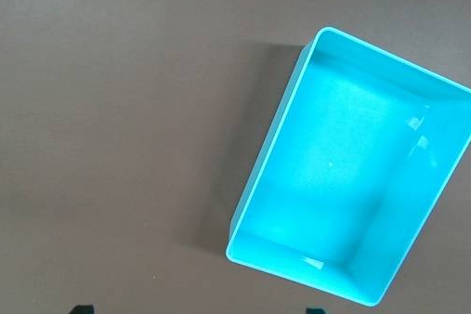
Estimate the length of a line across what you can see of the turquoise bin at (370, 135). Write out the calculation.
True size: about 31.5 cm
Opposite edges: (303, 283), (403, 60)
Apparent size = sqrt((403 - 303)^2 + (283 - 60)^2) = 244 px
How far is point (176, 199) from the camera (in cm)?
57.0
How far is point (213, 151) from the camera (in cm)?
55.2
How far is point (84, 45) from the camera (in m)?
0.504
